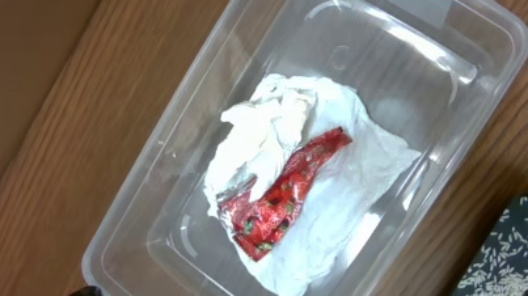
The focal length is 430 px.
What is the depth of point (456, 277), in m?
0.364
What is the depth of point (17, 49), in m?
0.386
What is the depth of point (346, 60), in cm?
37.8
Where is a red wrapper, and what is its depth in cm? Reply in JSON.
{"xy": [262, 218], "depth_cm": 37.3}
